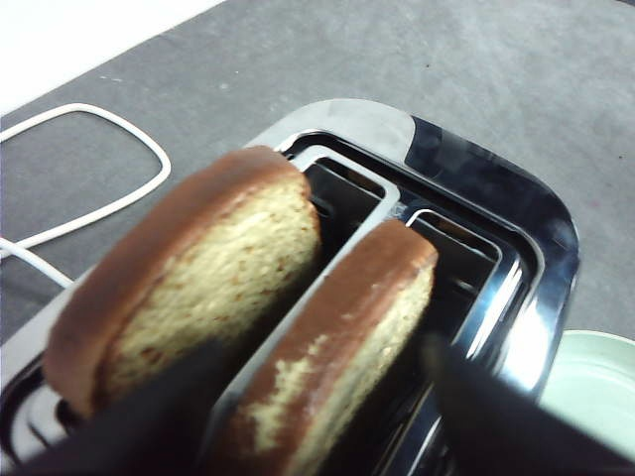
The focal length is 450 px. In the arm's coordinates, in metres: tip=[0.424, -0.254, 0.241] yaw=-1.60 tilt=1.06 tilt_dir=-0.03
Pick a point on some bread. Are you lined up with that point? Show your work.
Bread: pixel (348, 348)
Spot straight below the gripper: (328, 346)
Offset right in the picture ≈ 0.005 m
Offset up in the picture ≈ -0.008 m
Picture right, in the arm's axes = (cos(yaw), sin(yaw)) = (cos(-1.60), sin(-1.60)) = (-0.029, -1.000)
Picture up, in the arm's axes = (-sin(yaw), cos(yaw)) = (1.000, -0.029)
Move = offset right × picture right + offset up × picture up = 0.005 × (-0.029, -1.000) + (-0.008) × (1.000, -0.029) = (-0.008, -0.005) m
Target = tip + move = (0.424, -0.254) + (-0.008, -0.005) = (0.416, -0.259) m
Length of the move = √((-0.008)² + (-0.005)²) = 0.009 m
Lined up (within 0.02 m)? 0.009 < 0.02, so yes
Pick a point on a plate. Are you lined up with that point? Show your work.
Plate: pixel (599, 382)
Spot straight below the gripper: (328, 346)
Offset right in the picture ≈ 0.211 m
Offset up in the picture ≈ 0.083 m, ignoring height (the point only appears below the landing spot because of the viewpoint)
Picture right, in the arm's axes = (cos(yaw), sin(yaw)) = (cos(-1.60), sin(-1.60)) = (-0.029, -1.000)
Picture up, in the arm's axes = (-sin(yaw), cos(yaw)) = (1.000, -0.029)
Move = offset right × picture right + offset up × picture up = 0.211 × (-0.029, -1.000) + 0.083 × (1.000, -0.029) = (0.077, -0.213) m
Target = tip + move = (0.424, -0.254) + (0.077, -0.213) = (0.501, -0.467) m
Length of the move = √(0.077² + (-0.213)²) = 0.226 m
Lined up (within 0.02 m)? 0.226 ≥ 0.02, so no
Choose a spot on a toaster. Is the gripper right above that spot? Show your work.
Toaster: pixel (496, 198)
Spot straight below the gripper: (328, 346)
Offset right in the picture ≈ 0.075 m
Offset up in the picture ≈ 0.084 m
Picture right, in the arm's axes = (cos(yaw), sin(yaw)) = (cos(-1.60), sin(-1.60)) = (-0.029, -1.000)
Picture up, in the arm's axes = (-sin(yaw), cos(yaw)) = (1.000, -0.029)
Move = offset right × picture right + offset up × picture up = 0.075 × (-0.029, -1.000) + 0.084 × (1.000, -0.029) = (0.082, -0.077) m
Target = tip + move = (0.424, -0.254) + (0.082, -0.077) = (0.506, -0.331) m
Length of the move = √(0.082² + (-0.077)²) = 0.112 m
Lined up (within 0.02 m)? 0.112 ≥ 0.02, so no
